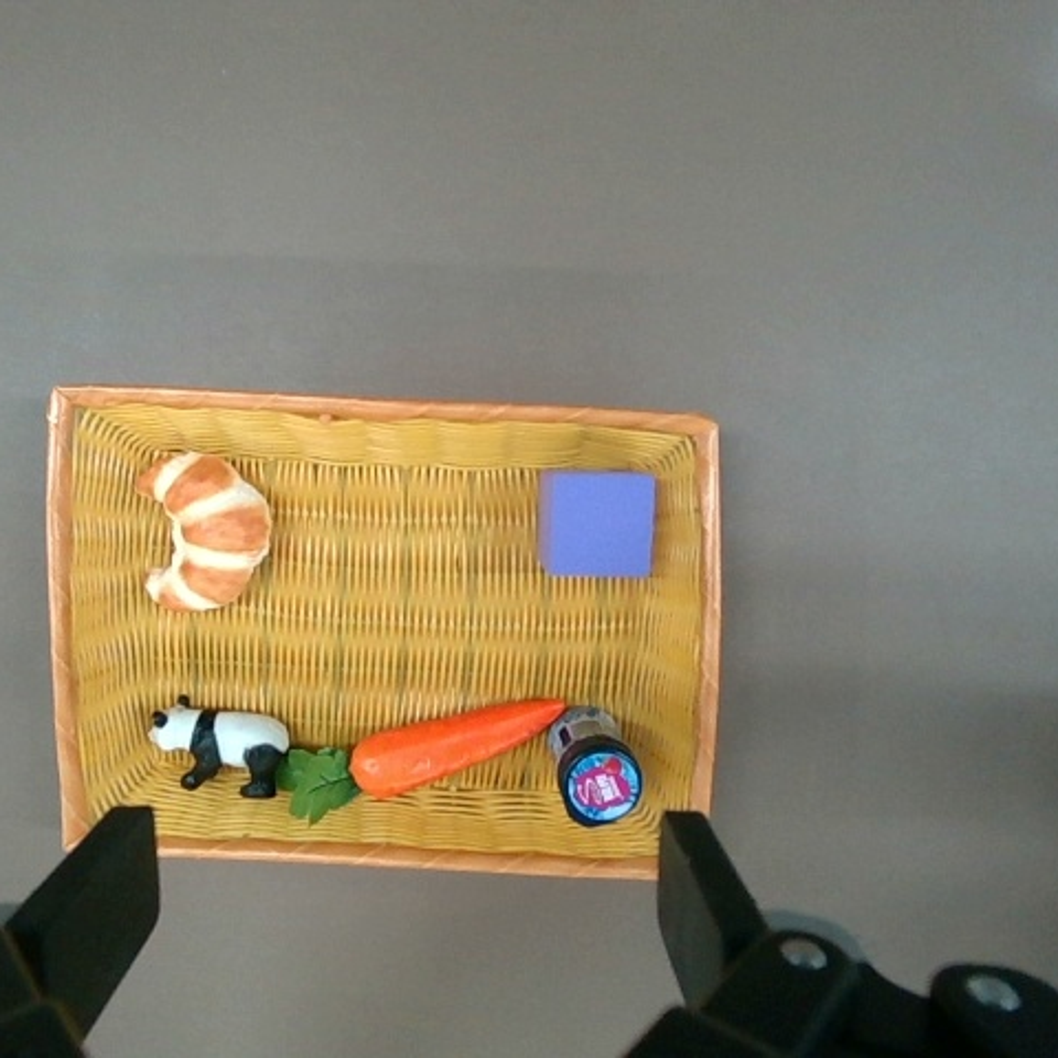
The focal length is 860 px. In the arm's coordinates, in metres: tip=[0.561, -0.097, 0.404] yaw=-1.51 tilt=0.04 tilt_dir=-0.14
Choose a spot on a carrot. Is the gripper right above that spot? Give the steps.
Carrot: at (402, 759)
Going straight down, the gripper lands at: (441, 605)
Gap right in the image ≈ -0.027 m
Gap up in the image ≈ -0.094 m
Image right, in the arm's axes = (cos(yaw), sin(yaw)) = (cos(-1.51), sin(-1.51)) = (0.061, -0.998)
Image up, in the arm's axes = (-sin(yaw), cos(yaw)) = (0.998, 0.061)
Move = gap right * image right + gap up * image up = -0.027 * (0.061, -0.998) + (-0.094) * (0.998, 0.061) = (-0.095, 0.021) m
New position = tip + move = (0.561, -0.097) + (-0.095, 0.021) = (0.466, -0.076) m
Length of the move = sqrt((-0.095)^2 + 0.021^2) = 0.097 m
Lined up (within 0.02 m)? 0.097 >= 0.02, so no
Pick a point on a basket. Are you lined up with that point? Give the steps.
Basket: at (402, 605)
Going straight down, the gripper lands at: (441, 605)
Gap right in the image ≈ -0.026 m
Gap up in the image ≈ 0.001 m
Image right, in the arm's axes = (cos(yaw), sin(yaw)) = (cos(-1.51), sin(-1.51)) = (0.061, -0.998)
Image up, in the arm's axes = (-sin(yaw), cos(yaw)) = (0.998, 0.061)
Move = gap right * image right + gap up * image up = -0.026 * (0.061, -0.998) + 0.001 * (0.998, 0.061) = (-0.001, 0.026) m
New position = tip + move = (0.561, -0.097) + (-0.001, 0.026) = (0.560, -0.071) m
Length of the move = sqrt((-0.001)^2 + 0.026^2) = 0.026 m
Lined up (within 0.02 m)? 0.026 >= 0.02, so no
